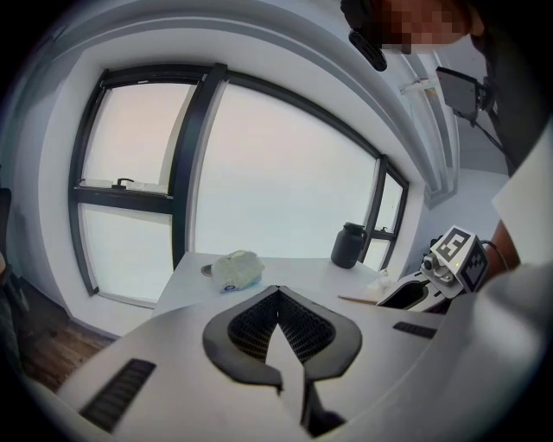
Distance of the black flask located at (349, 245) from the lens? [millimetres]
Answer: 577 millimetres
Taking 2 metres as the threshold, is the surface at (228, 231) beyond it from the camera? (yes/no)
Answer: no
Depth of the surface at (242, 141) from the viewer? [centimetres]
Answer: 70 centimetres
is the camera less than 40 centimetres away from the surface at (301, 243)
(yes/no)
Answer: no
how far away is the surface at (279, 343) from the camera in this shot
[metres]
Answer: 0.20 metres
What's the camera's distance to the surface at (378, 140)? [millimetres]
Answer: 910 millimetres
